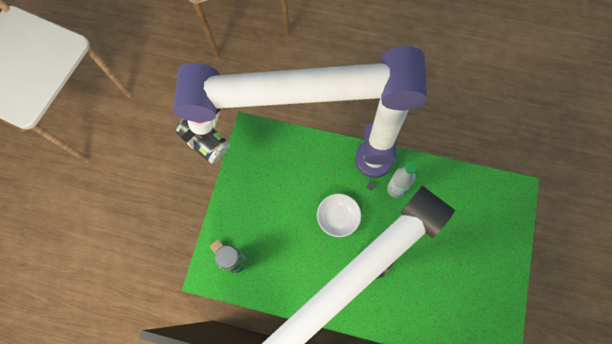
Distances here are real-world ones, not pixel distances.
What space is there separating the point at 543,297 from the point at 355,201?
1106mm

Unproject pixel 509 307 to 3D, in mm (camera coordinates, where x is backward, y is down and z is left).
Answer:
(-1296, 398, -598)

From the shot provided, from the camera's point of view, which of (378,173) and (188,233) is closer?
(378,173)

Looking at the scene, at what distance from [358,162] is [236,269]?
1.636 ft

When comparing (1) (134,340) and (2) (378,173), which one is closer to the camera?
(2) (378,173)

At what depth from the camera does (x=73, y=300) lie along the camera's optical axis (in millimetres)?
1932

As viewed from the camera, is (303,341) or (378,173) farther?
(378,173)

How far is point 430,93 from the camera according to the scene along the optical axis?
2.18m

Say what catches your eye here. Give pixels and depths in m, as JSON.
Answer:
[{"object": "bowl", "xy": [339, 215], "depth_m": 1.383}, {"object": "bottle", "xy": [402, 180], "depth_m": 1.249}, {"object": "jar", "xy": [230, 259], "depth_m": 1.208}]

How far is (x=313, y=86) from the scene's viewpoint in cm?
91.4

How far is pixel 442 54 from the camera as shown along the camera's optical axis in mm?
2243

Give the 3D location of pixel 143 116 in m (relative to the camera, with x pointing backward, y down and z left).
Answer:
(-2.181, -0.275, 0.801)

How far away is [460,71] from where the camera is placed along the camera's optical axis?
2.21 m

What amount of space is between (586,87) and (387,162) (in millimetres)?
1492

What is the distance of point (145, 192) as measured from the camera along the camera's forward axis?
2.07m

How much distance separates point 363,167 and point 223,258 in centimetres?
51.4

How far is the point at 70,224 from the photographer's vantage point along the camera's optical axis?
203.1 cm

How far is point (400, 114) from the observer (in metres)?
1.01
